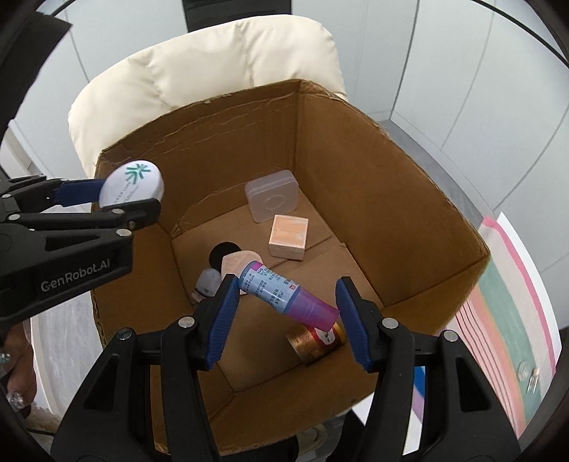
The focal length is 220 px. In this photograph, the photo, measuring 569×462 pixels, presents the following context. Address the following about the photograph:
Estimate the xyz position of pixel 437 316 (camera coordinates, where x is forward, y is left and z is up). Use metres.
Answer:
(0.116, -0.106, -0.064)

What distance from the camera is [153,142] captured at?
8.52 inches

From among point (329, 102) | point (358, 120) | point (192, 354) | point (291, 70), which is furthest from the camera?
point (291, 70)

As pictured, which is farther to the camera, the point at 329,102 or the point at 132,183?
the point at 329,102

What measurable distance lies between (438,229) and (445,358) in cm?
14.5

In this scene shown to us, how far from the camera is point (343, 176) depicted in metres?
0.272

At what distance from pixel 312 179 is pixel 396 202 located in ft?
0.576

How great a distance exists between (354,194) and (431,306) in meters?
0.165

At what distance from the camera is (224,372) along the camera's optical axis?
9.89 inches

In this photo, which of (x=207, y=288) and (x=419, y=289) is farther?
(x=207, y=288)

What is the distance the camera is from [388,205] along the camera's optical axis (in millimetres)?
215

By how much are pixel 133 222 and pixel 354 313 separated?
0.127 meters

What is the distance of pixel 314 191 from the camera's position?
36.5cm

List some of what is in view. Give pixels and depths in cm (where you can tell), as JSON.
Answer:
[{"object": "small grey cap", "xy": [207, 281], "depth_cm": 30.3}, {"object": "striped cloth", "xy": [505, 313]}, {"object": "gold can", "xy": [316, 341], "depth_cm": 23.4}, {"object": "clear plastic case", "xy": [272, 199]}, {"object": "peach cube box", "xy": [288, 236], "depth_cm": 31.0}, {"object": "beige puff", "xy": [235, 262], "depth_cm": 30.8}]

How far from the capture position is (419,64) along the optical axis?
80.0 cm

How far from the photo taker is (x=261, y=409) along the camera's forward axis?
13.7 cm

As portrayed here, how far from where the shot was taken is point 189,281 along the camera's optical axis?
0.319 meters

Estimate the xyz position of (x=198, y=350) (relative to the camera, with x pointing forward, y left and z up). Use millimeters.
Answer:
(63, 30, -44)
